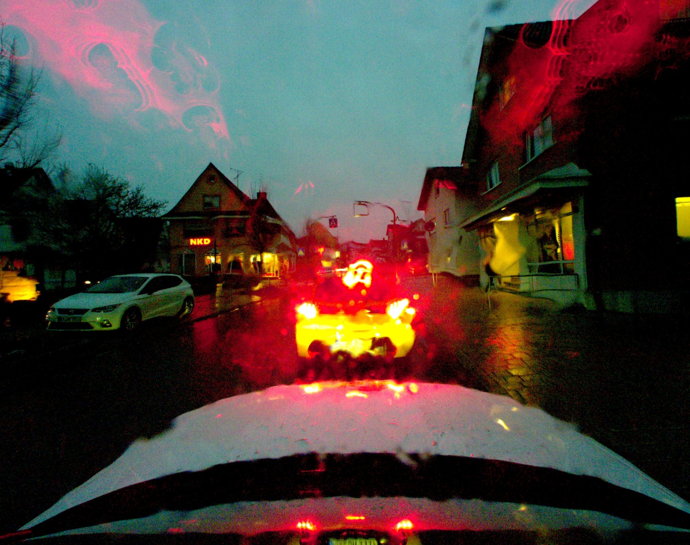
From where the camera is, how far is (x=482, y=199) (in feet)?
51.9

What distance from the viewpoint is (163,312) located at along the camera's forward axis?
30.8 ft

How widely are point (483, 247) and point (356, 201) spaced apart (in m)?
9.64

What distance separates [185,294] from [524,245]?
38.9 ft

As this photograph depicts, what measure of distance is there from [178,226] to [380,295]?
35.7 meters

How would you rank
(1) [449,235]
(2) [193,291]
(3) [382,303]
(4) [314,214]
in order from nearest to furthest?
(3) [382,303] → (2) [193,291] → (1) [449,235] → (4) [314,214]

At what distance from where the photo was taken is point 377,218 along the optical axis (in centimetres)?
2213

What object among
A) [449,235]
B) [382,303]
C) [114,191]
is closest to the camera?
[382,303]

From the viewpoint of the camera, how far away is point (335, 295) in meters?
4.50

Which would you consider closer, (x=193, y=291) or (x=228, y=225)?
(x=193, y=291)

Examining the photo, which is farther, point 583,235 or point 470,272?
point 470,272

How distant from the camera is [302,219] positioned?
28840 millimetres

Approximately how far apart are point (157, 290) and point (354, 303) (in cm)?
730

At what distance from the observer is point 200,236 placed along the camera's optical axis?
34.9 m

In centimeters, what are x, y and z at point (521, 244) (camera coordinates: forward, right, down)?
(1108, 645, -101)

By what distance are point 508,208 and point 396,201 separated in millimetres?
11398

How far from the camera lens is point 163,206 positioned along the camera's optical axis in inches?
668

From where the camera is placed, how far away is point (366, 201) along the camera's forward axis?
22.2m

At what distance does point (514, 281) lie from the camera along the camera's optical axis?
517 inches

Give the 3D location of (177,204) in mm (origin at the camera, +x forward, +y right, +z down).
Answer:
(34627, -18031, -7302)

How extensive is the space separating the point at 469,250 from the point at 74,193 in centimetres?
2202

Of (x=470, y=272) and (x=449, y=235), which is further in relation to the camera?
(x=449, y=235)

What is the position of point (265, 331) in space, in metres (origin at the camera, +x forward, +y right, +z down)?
(7.49, -1.85, 1.36)
